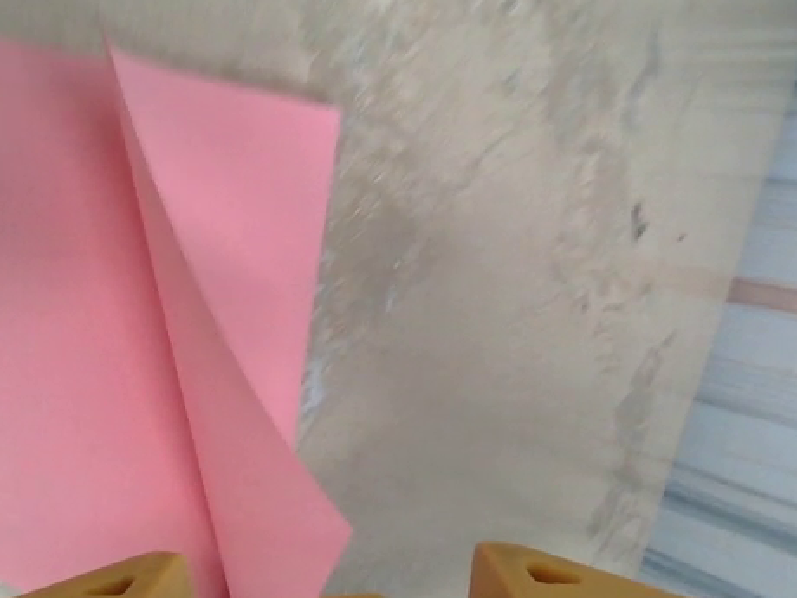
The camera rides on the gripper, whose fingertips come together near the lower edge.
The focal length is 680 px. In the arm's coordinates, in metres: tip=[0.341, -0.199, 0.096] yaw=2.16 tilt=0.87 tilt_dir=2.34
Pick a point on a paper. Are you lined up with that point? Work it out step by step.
Paper: at (51, 352)
Where the gripper would land if lowered vertically: (39, 411)
Error right in the picture ≈ 0.003 m
Error up in the picture ≈ 0.012 m
Picture right, in the arm's axes = (cos(yaw), sin(yaw)) = (cos(2.16), sin(2.16)) = (-0.556, 0.831)
Picture up, in the arm's axes = (-sin(yaw), cos(yaw)) = (-0.831, -0.556)
Move = error right * picture right + error up * picture up = 0.003 * (-0.556, 0.831) + 0.012 * (-0.831, -0.556) = (-0.012, -0.004) m
Target = tip + move = (0.341, -0.199) + (-0.012, -0.004) = (0.329, -0.203) m
Distance to move = sqrt((-0.012)^2 + (-0.004)^2) = 0.013 m
Lined up (within 0.02 m)? 0.013 < 0.02, so yes
